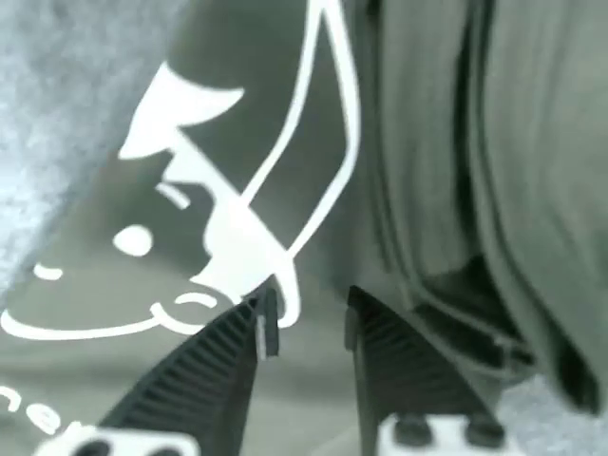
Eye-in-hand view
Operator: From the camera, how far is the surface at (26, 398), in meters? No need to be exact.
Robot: I'd estimate 0.14 meters.
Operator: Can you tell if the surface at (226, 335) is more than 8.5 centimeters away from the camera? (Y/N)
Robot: Y
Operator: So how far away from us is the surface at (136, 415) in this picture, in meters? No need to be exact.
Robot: Close to 0.08 meters.
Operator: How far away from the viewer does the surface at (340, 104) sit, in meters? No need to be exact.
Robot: Depth: 0.11 meters.
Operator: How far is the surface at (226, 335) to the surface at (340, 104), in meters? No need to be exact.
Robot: Approximately 0.07 meters.
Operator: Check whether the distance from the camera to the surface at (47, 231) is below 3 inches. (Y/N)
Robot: N
